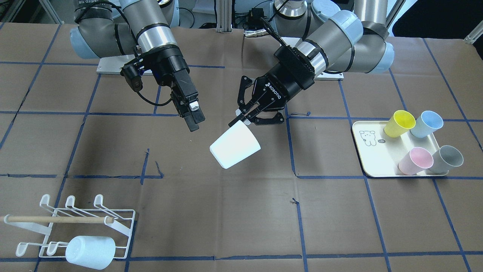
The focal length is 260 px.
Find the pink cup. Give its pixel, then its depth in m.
(419, 159), 0.873 m
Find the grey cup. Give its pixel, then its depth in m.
(446, 157), 0.880 m
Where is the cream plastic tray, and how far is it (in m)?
(380, 155), 0.920 m
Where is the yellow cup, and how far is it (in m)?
(401, 122), 0.937 m
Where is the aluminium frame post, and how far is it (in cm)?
(223, 7), 109.0 cm
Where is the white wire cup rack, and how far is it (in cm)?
(65, 225), 75.4 cm
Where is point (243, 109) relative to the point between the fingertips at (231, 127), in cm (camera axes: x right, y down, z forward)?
2.5, -3.6, -1.0
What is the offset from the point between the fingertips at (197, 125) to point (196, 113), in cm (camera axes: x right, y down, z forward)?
0.8, -2.2, -5.4
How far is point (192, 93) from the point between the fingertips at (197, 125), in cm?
8.8
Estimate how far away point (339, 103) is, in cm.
103.3
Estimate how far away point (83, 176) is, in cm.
83.2
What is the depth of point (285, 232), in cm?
77.5
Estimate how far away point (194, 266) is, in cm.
72.0
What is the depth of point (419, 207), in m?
0.835
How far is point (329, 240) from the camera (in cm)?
77.3
